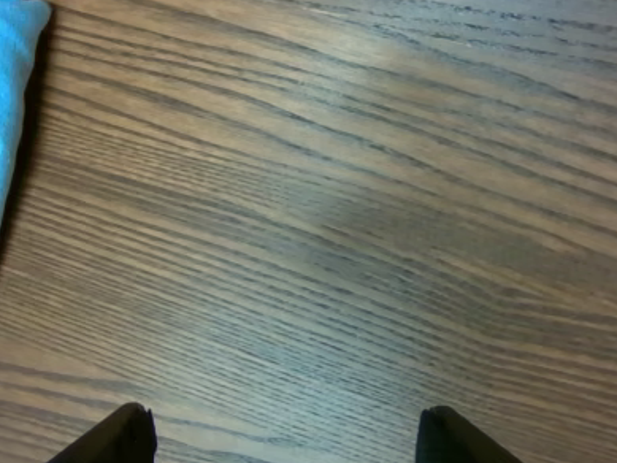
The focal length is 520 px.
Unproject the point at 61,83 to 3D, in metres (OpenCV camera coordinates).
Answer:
(-0.095, -0.057, 0.193)

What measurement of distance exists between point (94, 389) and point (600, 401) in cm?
20.6

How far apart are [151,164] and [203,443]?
0.123 metres

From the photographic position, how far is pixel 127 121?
19.2cm

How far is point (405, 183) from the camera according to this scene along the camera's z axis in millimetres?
180

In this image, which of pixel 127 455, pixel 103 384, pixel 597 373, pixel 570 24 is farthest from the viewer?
pixel 103 384

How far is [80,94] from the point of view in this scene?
0.633 feet

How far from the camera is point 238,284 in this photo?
0.658 ft

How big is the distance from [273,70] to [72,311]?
134 millimetres

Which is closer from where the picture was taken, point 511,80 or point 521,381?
point 511,80

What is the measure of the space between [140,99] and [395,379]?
0.144 metres

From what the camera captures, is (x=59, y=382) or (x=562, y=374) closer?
(x=562, y=374)

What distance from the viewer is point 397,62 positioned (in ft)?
0.560

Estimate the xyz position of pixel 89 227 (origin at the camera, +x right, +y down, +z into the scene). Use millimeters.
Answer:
(-90, -2, 206)

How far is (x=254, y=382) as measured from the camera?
0.690 feet

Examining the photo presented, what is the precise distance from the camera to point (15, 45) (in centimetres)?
17.1

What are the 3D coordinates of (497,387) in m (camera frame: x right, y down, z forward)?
(0.070, 0.058, 0.192)

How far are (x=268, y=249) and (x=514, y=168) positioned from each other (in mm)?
90

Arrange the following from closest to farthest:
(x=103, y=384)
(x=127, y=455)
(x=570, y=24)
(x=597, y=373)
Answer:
(x=127, y=455), (x=570, y=24), (x=597, y=373), (x=103, y=384)

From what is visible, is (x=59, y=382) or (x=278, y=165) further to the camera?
(x=59, y=382)

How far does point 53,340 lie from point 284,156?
0.136 meters

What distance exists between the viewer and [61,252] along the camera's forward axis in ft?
0.696

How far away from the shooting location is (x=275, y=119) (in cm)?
18.2
